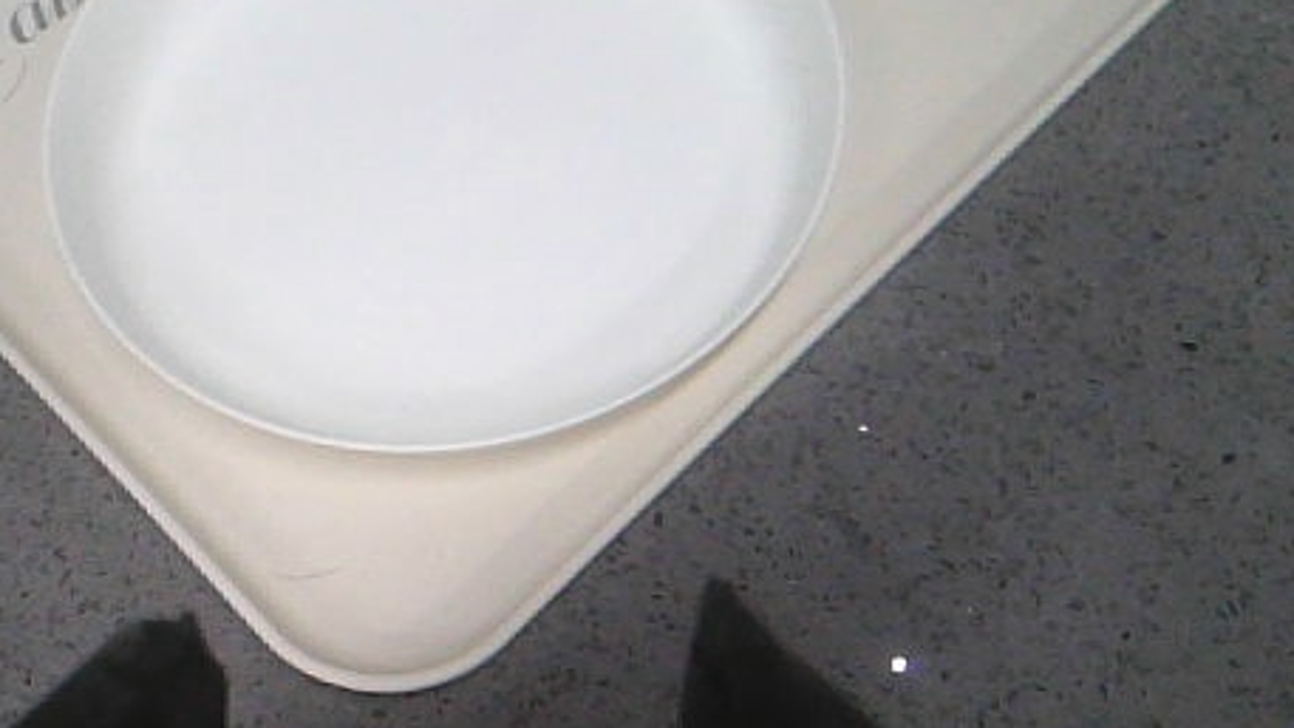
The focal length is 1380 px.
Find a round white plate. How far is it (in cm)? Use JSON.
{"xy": [443, 126], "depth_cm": 33.9}
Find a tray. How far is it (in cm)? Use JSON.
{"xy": [386, 570], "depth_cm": 29.1}
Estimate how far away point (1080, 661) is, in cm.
26.9
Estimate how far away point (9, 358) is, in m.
0.315
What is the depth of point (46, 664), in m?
0.291
